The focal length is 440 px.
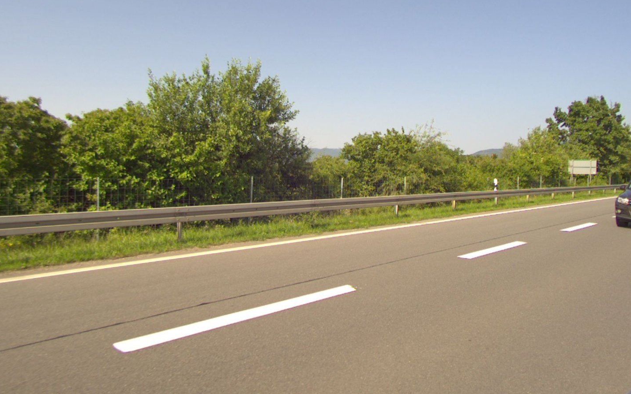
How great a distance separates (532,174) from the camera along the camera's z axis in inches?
1167

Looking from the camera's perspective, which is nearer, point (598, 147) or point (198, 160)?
point (198, 160)

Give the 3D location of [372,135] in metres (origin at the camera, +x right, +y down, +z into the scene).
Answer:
(2.72, -2.88, 21.11)

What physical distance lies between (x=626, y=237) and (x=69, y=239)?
1280cm

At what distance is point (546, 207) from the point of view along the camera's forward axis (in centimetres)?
2105

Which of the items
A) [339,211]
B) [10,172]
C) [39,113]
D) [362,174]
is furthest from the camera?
[362,174]

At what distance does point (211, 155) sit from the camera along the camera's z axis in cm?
1152

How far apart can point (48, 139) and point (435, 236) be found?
32.0 ft

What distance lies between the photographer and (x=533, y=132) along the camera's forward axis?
3520 centimetres

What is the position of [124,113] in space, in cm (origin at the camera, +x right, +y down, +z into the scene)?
(-520, -219, 1156)

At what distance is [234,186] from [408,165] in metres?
9.58

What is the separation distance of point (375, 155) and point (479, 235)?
10.0 metres

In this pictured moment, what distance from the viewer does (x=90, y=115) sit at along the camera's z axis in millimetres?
11195

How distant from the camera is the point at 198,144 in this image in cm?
1069

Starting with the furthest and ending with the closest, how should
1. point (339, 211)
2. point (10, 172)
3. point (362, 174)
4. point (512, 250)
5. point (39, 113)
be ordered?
1. point (362, 174)
2. point (339, 211)
3. point (39, 113)
4. point (10, 172)
5. point (512, 250)

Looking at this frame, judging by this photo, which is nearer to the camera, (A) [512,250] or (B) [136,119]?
(A) [512,250]

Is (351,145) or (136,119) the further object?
(351,145)

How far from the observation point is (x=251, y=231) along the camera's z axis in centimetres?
1076

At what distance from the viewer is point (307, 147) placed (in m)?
15.4

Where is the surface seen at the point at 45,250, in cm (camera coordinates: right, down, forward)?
(-506, 97, 808)

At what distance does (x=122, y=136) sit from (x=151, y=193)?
4.80 ft

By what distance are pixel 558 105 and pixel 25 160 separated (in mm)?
48738

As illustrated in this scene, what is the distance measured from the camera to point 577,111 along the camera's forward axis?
150 ft
